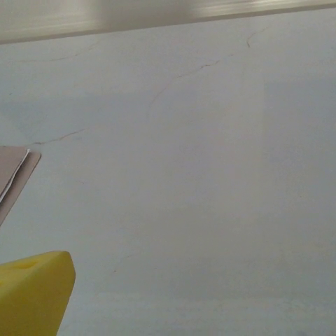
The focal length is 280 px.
Input: What's the approach-axis offset to the files seen at <6, 186> from the fingertips?
Output: 0.127 meters
Input: Say whether the arm needs to shift left or right to align with the files seen at <6, 186>.
Output: left
